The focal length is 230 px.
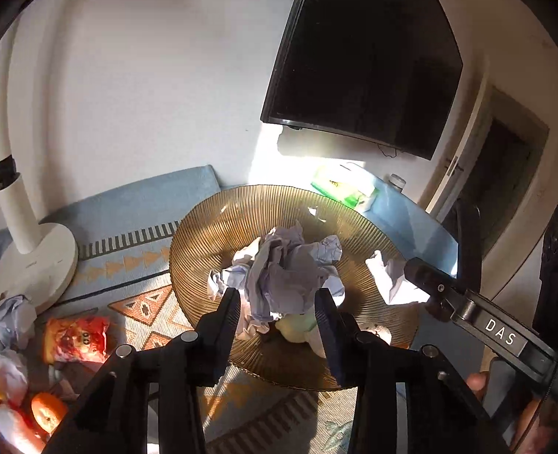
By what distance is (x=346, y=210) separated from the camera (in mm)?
327

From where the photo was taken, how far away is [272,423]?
142mm

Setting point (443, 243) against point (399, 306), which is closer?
point (399, 306)

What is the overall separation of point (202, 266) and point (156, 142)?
8.42 inches

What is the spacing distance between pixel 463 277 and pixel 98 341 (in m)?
0.469

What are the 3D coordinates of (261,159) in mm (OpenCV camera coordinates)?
(-35, -140, 453)

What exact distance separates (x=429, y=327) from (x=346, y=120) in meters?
0.379

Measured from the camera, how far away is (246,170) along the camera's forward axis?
446mm

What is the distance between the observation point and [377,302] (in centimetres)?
24.2

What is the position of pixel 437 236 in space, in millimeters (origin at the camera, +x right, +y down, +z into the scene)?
(352, 16, 413)

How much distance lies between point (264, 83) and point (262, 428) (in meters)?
0.473

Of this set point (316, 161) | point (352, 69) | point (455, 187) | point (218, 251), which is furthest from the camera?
point (455, 187)

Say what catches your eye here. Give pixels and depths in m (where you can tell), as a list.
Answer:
- ribbed amber bowl (212, 226): 0.260 m
- red snack bag (76, 338)
- crumpled grey paper (282, 281)

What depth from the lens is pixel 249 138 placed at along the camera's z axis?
402 mm

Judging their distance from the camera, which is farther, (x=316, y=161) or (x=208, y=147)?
(x=316, y=161)

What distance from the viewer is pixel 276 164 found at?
0.487m

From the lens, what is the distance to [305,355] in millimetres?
187

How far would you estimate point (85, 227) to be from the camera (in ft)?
0.800
